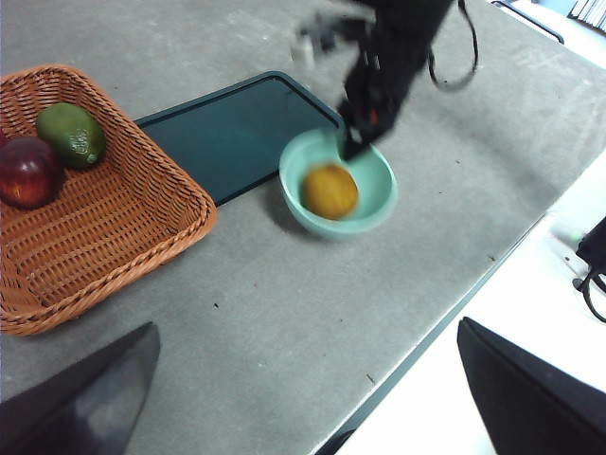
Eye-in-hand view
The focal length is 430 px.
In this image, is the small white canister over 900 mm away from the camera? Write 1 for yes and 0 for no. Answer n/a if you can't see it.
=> n/a
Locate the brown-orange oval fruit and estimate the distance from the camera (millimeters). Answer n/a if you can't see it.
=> (329, 191), 457 mm
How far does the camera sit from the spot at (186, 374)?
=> about 366 mm
